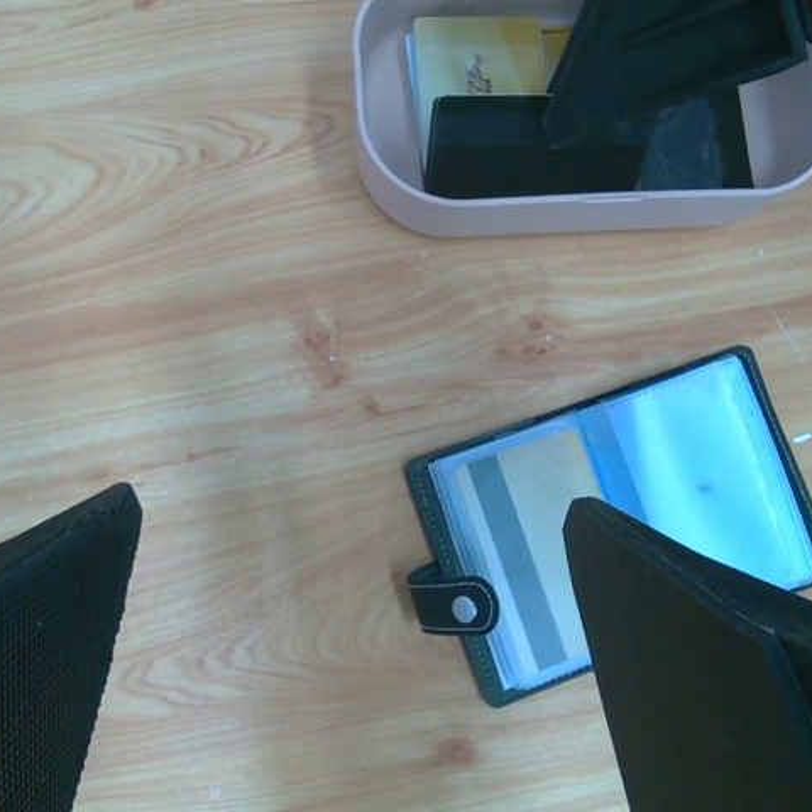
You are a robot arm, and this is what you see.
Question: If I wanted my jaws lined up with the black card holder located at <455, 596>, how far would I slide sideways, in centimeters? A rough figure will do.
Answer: right: 4

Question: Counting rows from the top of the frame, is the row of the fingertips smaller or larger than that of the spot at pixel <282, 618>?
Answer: smaller

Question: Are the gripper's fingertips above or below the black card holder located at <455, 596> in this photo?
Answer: above

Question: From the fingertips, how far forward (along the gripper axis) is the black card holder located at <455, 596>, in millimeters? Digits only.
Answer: 38

